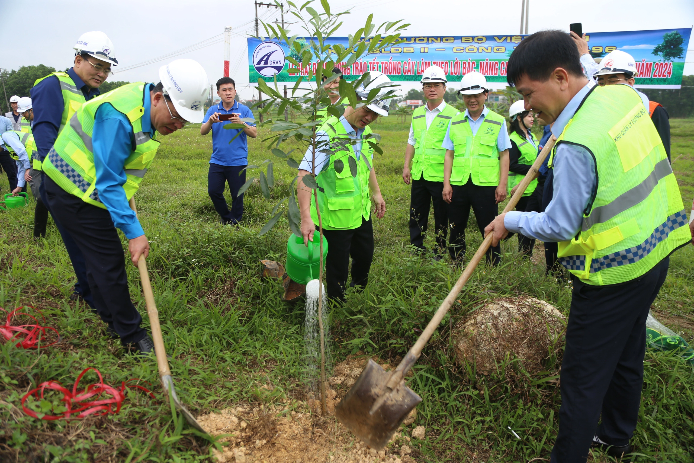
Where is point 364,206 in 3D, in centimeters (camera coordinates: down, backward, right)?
(-18, -290, 12)

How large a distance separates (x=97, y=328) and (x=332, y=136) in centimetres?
191

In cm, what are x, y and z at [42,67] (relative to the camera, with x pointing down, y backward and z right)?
(-1199, -3025, -2232)

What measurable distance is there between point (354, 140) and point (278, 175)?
5.56 metres

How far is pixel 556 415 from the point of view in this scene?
223 centimetres

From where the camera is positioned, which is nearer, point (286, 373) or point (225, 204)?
point (286, 373)

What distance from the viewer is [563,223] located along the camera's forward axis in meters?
1.55

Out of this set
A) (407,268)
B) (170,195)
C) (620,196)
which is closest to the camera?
(620,196)

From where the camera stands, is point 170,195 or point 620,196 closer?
point 620,196

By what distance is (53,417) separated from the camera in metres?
1.66

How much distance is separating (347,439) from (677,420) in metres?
1.75

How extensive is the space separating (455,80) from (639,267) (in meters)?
10.2

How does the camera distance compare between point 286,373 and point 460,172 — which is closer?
point 286,373

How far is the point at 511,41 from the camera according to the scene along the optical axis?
10.0m

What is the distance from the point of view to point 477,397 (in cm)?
232

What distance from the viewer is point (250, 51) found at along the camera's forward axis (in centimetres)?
938

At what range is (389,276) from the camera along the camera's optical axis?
10.1 feet

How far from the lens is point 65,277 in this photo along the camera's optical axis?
3215 mm

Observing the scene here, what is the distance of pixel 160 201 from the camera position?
5984 millimetres

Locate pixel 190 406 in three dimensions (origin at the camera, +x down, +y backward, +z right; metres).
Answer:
(0.87, -2.06, -0.78)

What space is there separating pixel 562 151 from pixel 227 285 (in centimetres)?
254

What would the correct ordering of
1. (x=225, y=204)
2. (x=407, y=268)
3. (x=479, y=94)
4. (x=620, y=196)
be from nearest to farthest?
(x=620, y=196) → (x=407, y=268) → (x=479, y=94) → (x=225, y=204)

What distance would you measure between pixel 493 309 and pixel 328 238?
1145 mm
